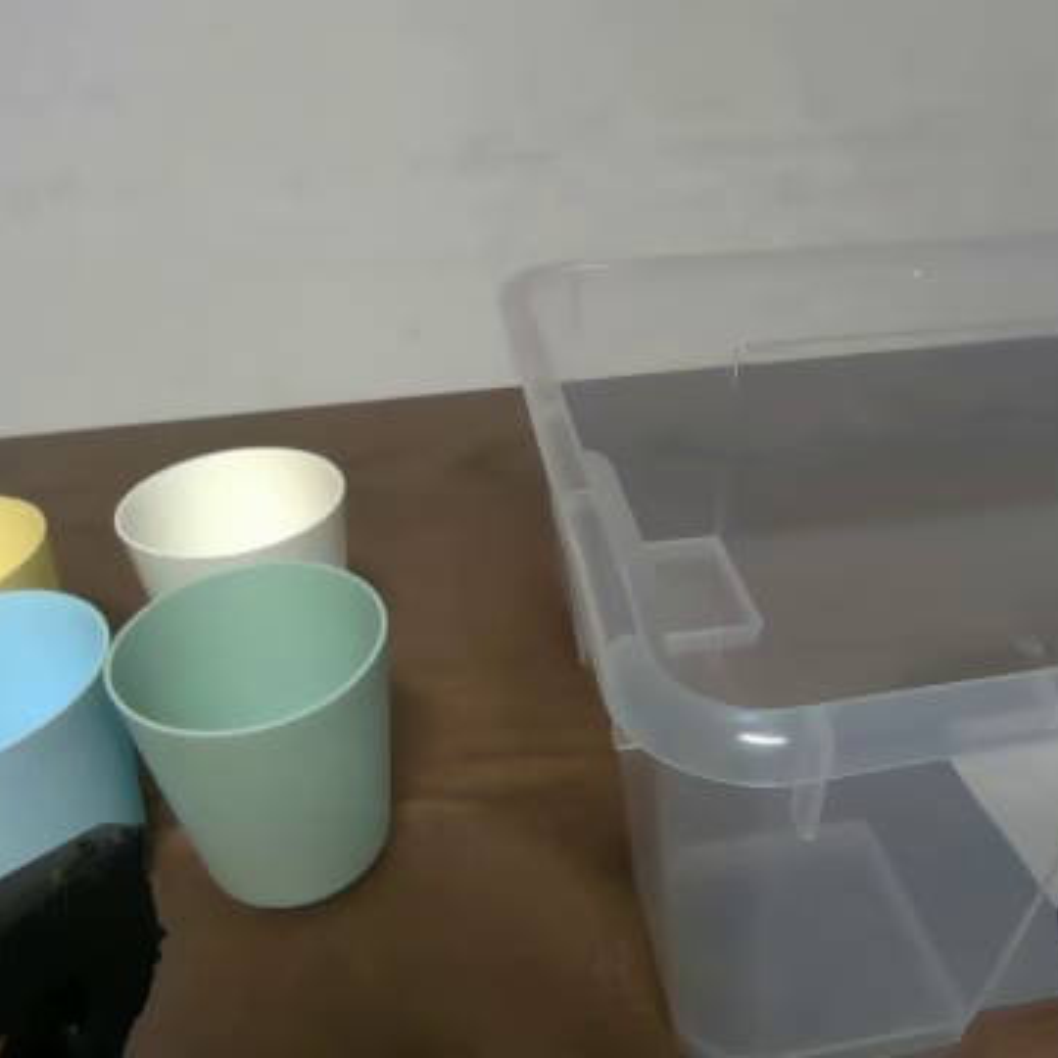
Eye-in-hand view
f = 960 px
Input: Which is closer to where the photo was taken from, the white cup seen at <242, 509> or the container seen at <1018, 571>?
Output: The white cup
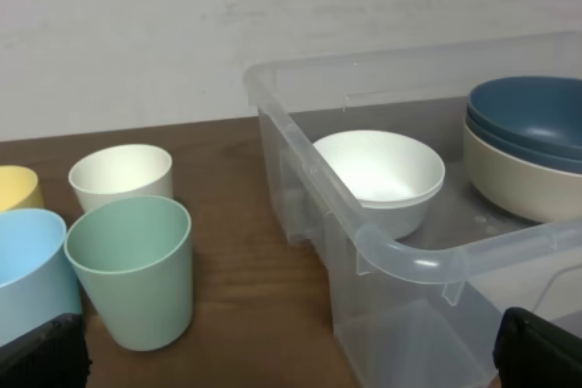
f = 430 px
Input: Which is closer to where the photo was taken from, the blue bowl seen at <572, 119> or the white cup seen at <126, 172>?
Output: The white cup
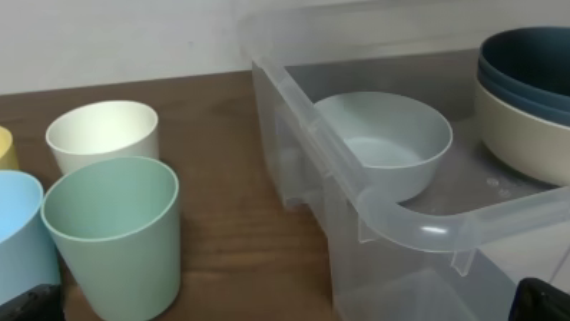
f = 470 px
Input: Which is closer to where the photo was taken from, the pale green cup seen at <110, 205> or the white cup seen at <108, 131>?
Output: The pale green cup
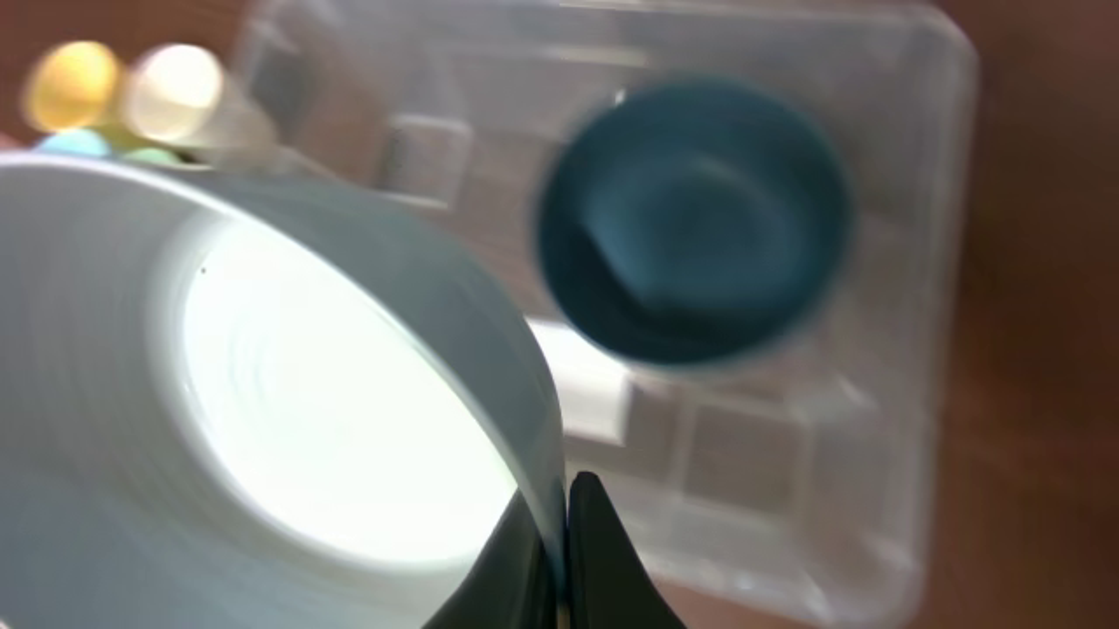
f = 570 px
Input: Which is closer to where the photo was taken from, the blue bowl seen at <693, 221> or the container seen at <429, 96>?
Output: The blue bowl
